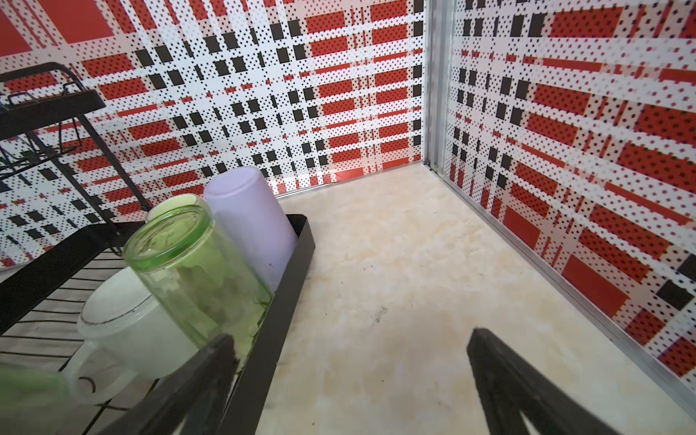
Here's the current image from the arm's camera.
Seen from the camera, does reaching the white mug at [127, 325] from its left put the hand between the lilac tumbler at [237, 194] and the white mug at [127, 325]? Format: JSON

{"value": "no"}

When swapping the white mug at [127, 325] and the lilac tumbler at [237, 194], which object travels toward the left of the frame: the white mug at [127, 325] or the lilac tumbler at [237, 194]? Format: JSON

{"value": "the lilac tumbler"}

